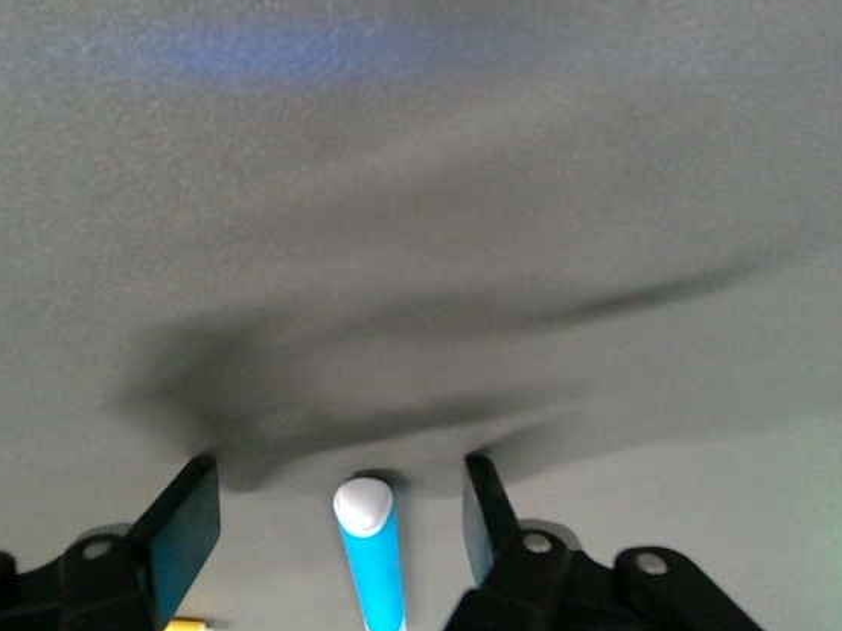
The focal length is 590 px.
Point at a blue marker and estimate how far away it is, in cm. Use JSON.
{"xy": [370, 554], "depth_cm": 15.3}
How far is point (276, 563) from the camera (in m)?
0.189
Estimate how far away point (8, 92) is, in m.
0.077
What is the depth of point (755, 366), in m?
0.123
